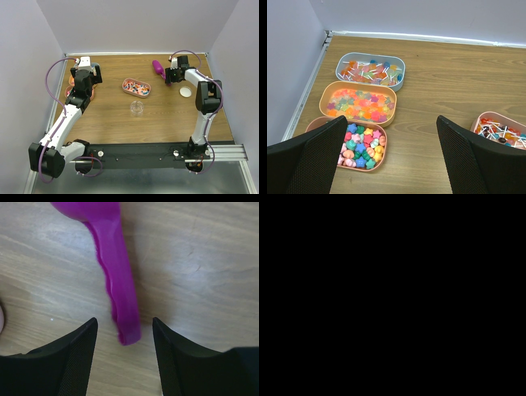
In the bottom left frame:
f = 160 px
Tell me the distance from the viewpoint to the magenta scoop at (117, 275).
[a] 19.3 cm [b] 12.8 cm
[b] 12.8 cm
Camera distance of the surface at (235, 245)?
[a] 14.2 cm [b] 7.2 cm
[a] 14.2 cm
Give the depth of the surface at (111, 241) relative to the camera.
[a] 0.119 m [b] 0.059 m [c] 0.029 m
[a] 0.119 m
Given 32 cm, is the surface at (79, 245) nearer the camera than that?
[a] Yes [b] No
[a] Yes
